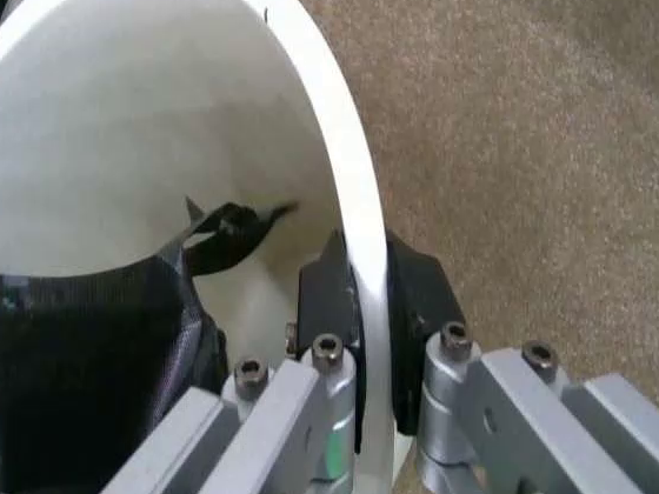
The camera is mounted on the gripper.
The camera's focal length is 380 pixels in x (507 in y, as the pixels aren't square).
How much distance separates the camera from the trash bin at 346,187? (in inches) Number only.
4.5

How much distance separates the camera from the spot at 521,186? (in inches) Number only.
12.2

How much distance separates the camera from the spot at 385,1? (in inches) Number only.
14.7

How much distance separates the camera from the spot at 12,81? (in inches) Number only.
6.1

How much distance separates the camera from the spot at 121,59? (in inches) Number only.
6.5

